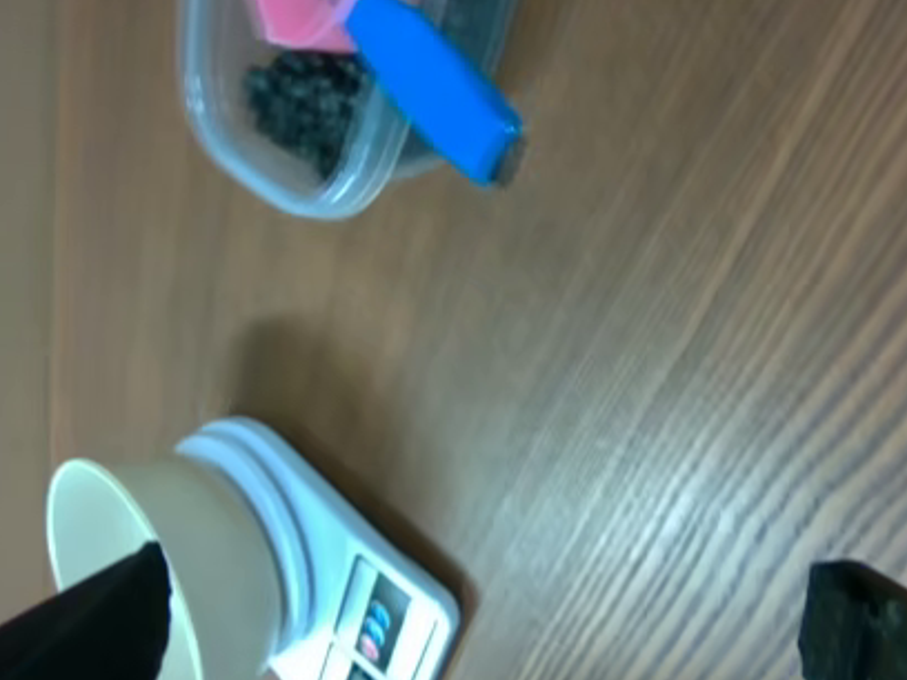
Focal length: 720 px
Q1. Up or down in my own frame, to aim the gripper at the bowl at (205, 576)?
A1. down

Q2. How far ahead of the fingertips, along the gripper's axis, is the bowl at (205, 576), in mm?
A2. ~192 mm

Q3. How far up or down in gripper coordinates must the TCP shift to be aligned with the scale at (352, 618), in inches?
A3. down by 9.3 in

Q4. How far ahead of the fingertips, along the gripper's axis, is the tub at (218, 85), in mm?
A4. ~238 mm

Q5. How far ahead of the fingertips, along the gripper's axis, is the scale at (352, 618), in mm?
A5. ~217 mm

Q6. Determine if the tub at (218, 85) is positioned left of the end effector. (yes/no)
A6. yes

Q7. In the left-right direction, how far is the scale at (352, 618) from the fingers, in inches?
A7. left by 3.2 in

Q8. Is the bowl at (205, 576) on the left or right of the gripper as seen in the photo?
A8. left

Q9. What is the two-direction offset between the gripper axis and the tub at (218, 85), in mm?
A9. left by 117 mm, up by 39 mm

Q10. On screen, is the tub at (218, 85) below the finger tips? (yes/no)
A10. no

